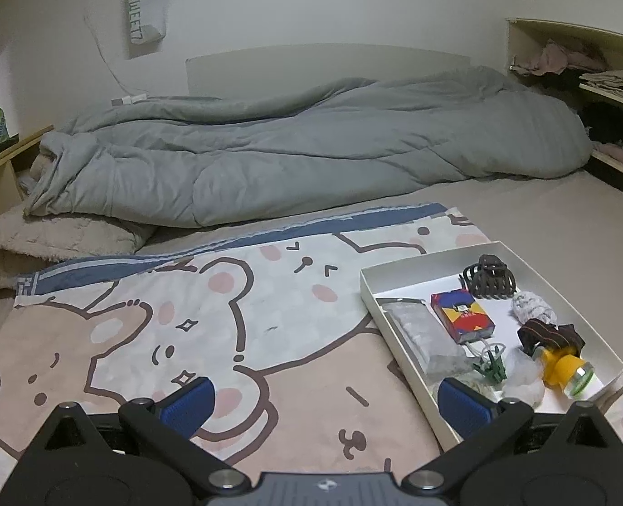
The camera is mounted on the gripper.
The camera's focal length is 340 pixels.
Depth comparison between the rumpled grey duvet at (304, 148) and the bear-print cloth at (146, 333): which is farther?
Looking at the rumpled grey duvet at (304, 148) and the bear-print cloth at (146, 333), the one further back is the rumpled grey duvet.
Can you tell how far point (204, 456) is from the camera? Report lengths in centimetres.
The range from the camera to point (204, 456) is 6.3 cm.
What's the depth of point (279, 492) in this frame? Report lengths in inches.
The depth of point (279, 492) is 2.1 in.
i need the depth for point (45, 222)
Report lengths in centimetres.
The camera sees point (45, 222) at a depth of 56.8 cm.
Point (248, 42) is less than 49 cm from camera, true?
No.
